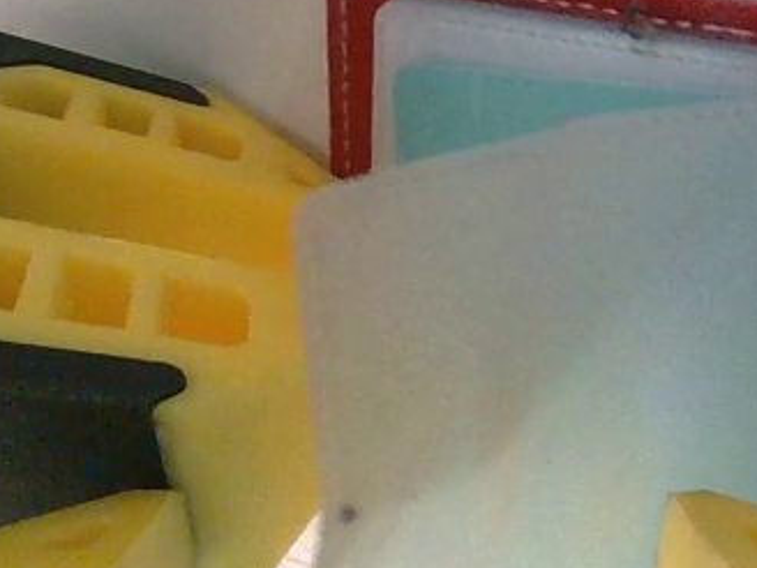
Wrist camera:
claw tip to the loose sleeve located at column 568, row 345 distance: 2.5 cm
